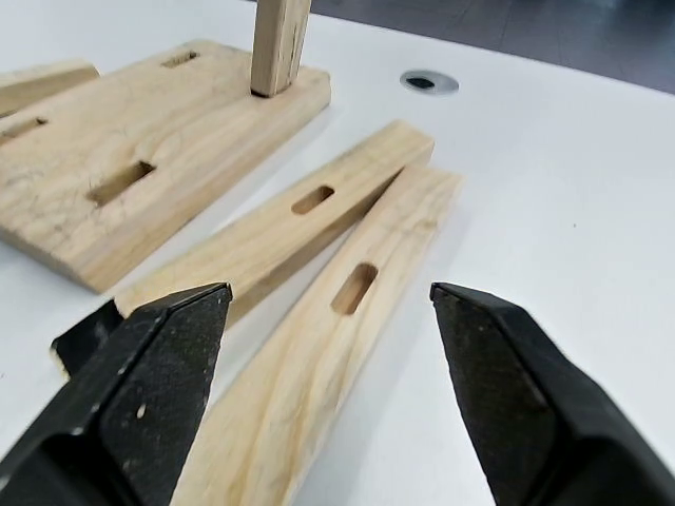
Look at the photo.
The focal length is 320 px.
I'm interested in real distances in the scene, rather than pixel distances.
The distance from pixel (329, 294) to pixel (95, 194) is 12.5 centimetres.
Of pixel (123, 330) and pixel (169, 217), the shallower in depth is pixel (123, 330).
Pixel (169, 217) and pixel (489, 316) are 15.0 centimetres apart.
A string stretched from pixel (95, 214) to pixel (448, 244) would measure 17.9 centimetres.
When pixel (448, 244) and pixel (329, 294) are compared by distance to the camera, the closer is pixel (329, 294).
